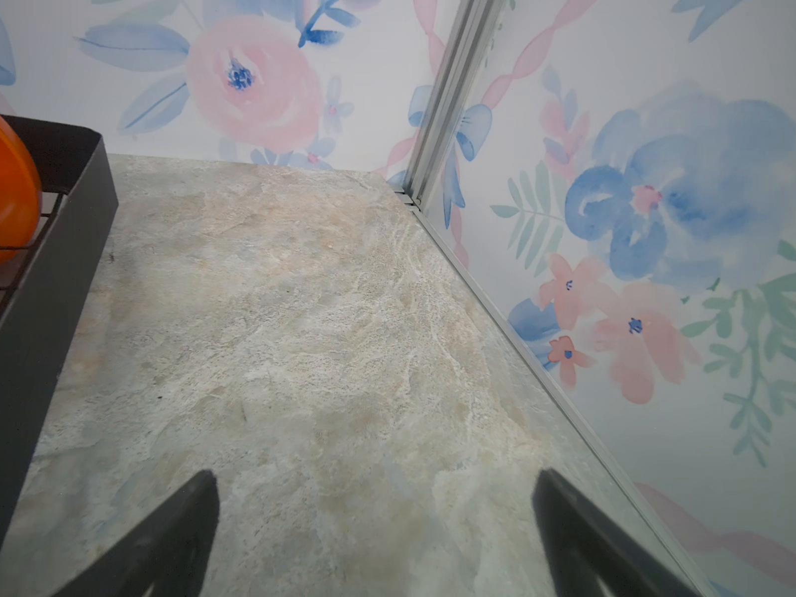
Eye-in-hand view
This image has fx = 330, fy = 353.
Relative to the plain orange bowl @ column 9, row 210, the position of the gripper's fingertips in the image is lower.
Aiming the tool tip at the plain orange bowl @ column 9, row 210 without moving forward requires 22.2 centimetres to the left and 4.2 centimetres up.
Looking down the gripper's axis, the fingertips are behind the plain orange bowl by 14.7 centimetres.
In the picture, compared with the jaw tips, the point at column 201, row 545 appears lower.
